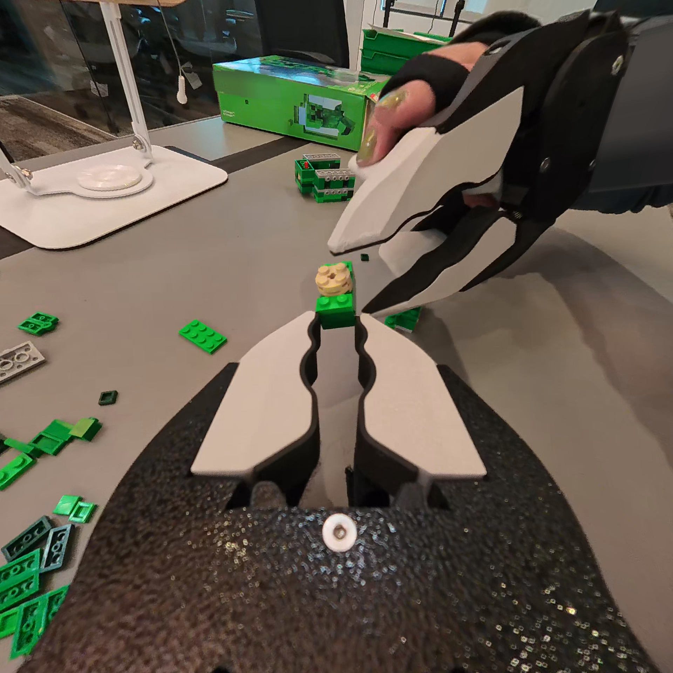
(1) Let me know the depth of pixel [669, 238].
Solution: 0.393 meters
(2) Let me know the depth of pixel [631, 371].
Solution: 0.230 meters
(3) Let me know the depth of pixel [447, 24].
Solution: 3.091 meters
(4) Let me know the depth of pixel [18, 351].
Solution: 0.180 meters
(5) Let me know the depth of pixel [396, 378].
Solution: 0.090 meters
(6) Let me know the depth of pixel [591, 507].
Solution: 0.161 meters
